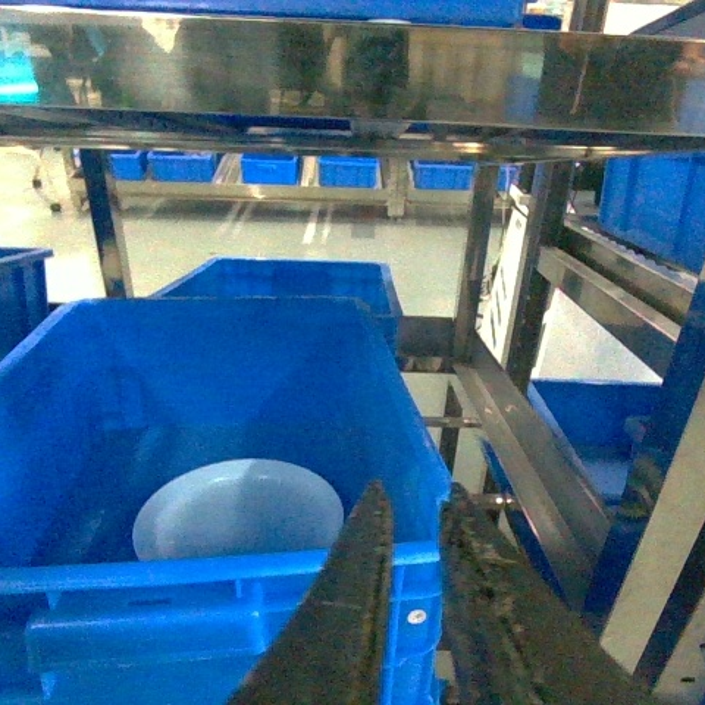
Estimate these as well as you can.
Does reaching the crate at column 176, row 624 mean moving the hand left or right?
left
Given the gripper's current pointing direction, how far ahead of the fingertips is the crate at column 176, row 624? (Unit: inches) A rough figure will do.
4 inches
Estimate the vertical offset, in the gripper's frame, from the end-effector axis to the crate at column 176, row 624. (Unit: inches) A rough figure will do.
down by 7 inches
